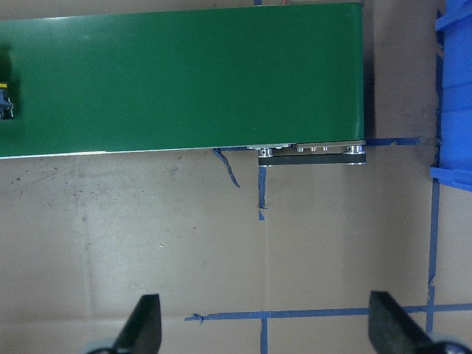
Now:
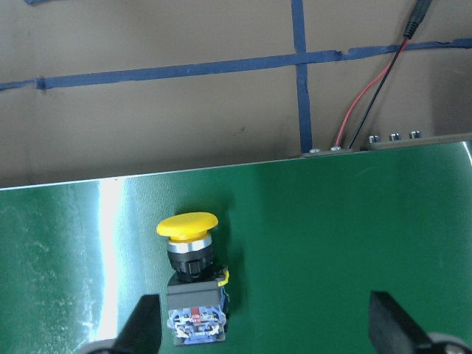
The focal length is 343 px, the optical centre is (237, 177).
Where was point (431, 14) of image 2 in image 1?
out of view
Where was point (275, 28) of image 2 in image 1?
out of view
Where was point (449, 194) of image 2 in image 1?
[338, 38]
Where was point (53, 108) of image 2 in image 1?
out of view
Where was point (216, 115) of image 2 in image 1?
out of view
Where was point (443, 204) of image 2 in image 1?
[334, 44]
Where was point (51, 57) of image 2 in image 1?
out of view
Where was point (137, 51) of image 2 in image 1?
out of view
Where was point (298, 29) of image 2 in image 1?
out of view
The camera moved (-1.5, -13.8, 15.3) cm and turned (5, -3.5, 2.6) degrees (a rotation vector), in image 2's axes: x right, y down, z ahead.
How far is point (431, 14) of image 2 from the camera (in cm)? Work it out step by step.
Same point in image 1: out of view, so can't triangulate
Depth ≈ 29.5 cm
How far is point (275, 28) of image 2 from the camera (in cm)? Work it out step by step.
Same point in image 1: out of view, so can't triangulate
Depth ≈ 30.3 cm
